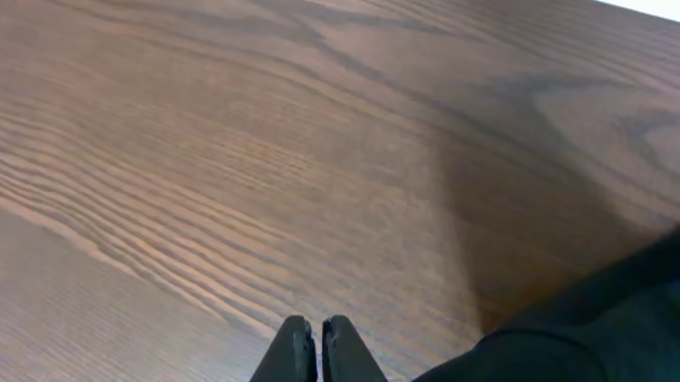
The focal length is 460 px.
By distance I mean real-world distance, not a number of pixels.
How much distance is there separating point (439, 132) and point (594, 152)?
115 mm

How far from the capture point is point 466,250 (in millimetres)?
345

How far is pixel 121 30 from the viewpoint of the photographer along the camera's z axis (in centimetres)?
42.5

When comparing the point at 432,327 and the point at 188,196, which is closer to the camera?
the point at 432,327

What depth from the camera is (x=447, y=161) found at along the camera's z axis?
362 millimetres

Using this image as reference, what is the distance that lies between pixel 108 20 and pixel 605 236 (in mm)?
468

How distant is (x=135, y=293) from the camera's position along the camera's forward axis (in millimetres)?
361

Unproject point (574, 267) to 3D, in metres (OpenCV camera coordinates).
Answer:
(0.166, 0.054, 0.335)

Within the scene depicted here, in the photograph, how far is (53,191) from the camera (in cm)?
39.1

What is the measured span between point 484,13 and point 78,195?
381mm

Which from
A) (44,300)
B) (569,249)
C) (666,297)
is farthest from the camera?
(44,300)

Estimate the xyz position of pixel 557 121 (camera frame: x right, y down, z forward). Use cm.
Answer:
(16.7, -5.4, 36.1)

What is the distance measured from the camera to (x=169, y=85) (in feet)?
1.328

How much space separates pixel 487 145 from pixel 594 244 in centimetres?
10.3

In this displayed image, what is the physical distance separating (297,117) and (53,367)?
10.94 inches

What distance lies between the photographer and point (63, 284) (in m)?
0.369

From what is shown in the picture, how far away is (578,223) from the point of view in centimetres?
34.2

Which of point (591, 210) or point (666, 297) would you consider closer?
point (666, 297)

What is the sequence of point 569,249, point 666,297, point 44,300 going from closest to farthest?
1. point 666,297
2. point 569,249
3. point 44,300

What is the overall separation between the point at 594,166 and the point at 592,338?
5.05 inches

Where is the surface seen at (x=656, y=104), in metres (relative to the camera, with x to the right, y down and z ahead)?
(0.240, -0.066, 0.356)

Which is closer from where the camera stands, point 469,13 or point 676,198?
point 676,198

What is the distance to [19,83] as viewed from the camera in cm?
42.3
